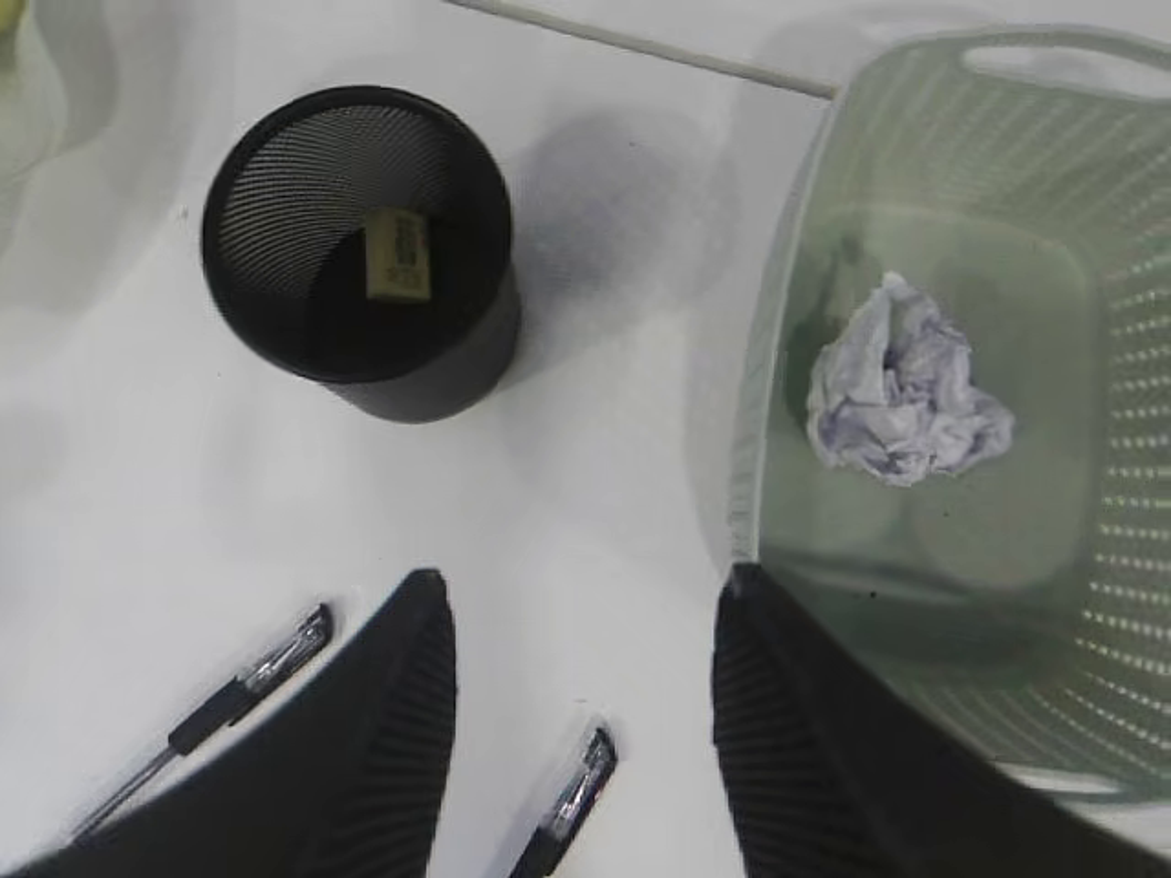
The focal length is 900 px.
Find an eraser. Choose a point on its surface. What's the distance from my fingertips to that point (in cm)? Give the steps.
Where the fingertips would meet: pixel (580, 591), depth ≈ 12.1 cm
Eraser: pixel (397, 253), depth ≈ 32.4 cm
Ahead = object depth - fingertip depth = 32.4 - 12.1 = 20.3 cm
Right of the fingertips ≈ -6.8 cm
Down from the fingertips ≈ -8.0 cm
Straight-line distance = √(ahead² + right² + down²) = √(20.3² + (-6.8)² + (-8.0)²) = 22.9 cm
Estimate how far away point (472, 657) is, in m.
0.326
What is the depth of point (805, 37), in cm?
35.9
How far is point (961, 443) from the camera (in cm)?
31.2
